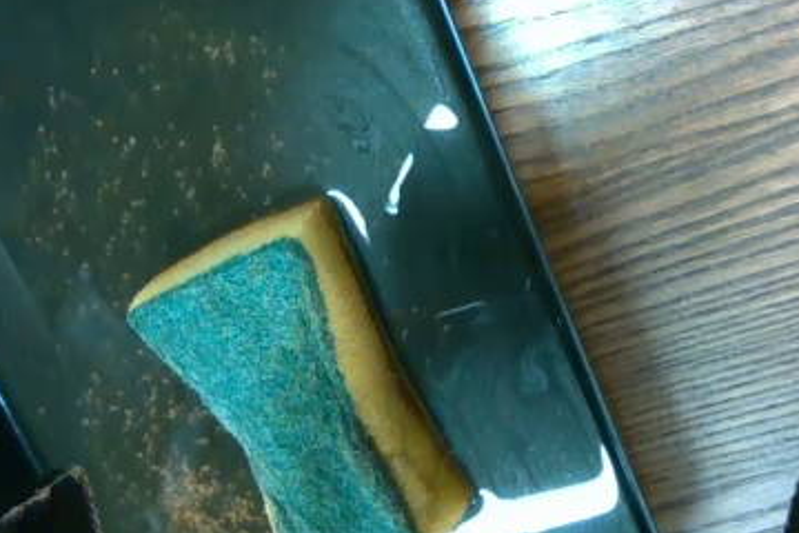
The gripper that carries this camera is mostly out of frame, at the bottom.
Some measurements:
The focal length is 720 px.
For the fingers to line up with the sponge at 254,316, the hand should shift 44 millimetres to the left.
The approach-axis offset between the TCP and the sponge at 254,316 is 76 millimetres.
